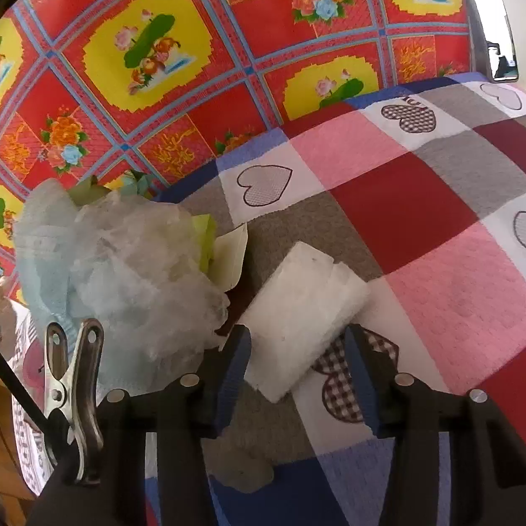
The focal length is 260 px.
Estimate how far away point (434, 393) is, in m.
0.069
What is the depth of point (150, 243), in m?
0.092
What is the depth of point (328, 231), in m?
0.165
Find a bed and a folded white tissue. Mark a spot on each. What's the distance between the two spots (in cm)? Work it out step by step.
Bed: pixel (487, 185), depth ~ 14.0 cm
Folded white tissue: pixel (303, 319), depth ~ 12.5 cm
Gap across the image ~ 15.4 cm
Depth gap = 14.0 - 12.5 = 1.5 cm
Straight-line distance = sqrt(gap across the image**2 + depth gap**2) = sqrt(15.4**2 + 1.5**2) = 15.5 cm
